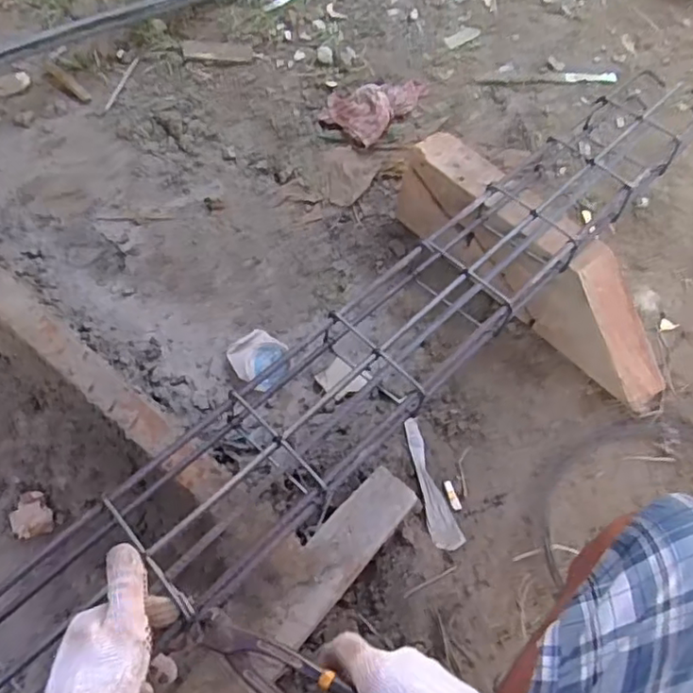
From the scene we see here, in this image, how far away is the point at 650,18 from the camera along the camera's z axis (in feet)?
4.447

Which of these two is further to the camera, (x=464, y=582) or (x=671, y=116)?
(x=671, y=116)

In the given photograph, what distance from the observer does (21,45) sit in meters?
1.175

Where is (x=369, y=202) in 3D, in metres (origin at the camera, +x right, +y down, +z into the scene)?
(0.039, -0.241, 1.063)

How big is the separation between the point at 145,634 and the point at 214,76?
1037 mm

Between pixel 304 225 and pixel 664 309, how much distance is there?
0.586m

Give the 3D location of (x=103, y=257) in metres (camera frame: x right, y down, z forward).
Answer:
(-0.377, -0.138, 0.976)

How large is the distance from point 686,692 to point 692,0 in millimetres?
1454

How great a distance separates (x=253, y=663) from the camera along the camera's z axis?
0.490 meters

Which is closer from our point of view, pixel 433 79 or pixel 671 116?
pixel 671 116

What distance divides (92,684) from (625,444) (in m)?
0.757

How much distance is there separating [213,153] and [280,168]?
121 millimetres

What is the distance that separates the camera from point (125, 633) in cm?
43.3

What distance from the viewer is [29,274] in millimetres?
919

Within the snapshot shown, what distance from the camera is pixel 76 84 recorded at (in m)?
1.144

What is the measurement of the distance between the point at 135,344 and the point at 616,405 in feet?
2.259

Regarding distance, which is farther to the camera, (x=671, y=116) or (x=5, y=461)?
(x=671, y=116)

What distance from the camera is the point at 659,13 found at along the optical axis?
1.364 metres

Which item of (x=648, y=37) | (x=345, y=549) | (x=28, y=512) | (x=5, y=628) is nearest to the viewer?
(x=345, y=549)

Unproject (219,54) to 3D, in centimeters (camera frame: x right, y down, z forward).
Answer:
(-24.3, -55.7, 122.0)

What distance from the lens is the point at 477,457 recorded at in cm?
85.9

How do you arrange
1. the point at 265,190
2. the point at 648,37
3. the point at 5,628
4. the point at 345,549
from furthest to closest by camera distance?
the point at 648,37, the point at 265,190, the point at 5,628, the point at 345,549

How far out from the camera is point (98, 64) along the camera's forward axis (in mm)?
1169
